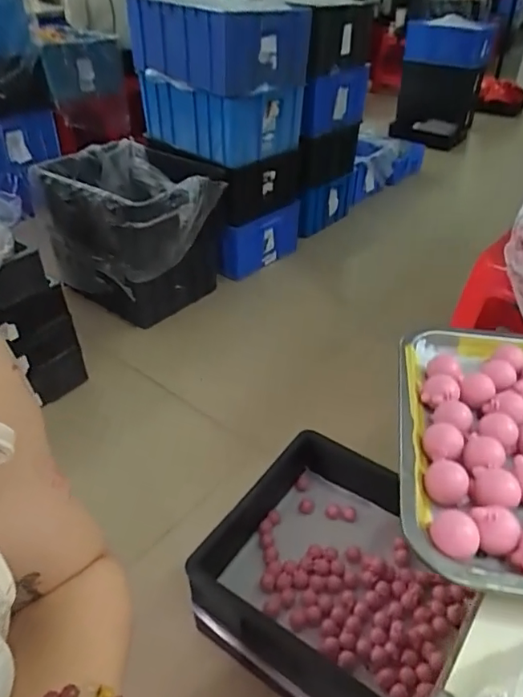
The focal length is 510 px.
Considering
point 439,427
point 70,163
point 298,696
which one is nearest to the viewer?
point 439,427

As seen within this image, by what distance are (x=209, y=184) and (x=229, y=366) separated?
0.806m

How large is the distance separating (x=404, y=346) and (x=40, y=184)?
5.033ft

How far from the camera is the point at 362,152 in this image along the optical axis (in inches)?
94.55

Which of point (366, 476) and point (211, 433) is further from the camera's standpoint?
point (211, 433)

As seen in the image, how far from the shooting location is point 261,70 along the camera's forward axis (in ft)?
5.125

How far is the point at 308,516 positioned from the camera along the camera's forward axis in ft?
3.515

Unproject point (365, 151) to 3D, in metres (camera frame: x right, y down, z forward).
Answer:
(0.498, -0.942, 2.414)

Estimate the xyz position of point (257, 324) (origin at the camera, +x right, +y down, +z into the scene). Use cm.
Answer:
(-1.4, -9.8, 208.9)

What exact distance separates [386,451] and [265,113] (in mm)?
1250

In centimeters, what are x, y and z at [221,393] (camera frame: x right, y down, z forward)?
(-16.5, 18.9, 211.9)

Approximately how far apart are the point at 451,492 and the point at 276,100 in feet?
5.244

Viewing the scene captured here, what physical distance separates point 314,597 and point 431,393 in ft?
2.176

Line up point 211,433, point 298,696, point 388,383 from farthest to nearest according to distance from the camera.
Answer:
point 388,383
point 211,433
point 298,696

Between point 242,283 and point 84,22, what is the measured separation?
1.412 m

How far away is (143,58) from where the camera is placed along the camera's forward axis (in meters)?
1.627

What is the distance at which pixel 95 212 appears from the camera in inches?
60.07

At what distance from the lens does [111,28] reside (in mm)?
2206

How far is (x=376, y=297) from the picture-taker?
199.3 centimetres

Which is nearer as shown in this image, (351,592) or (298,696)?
(298,696)

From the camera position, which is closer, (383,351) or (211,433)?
(211,433)

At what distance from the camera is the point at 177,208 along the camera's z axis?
1.517 m

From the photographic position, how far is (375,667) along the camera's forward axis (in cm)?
82.7
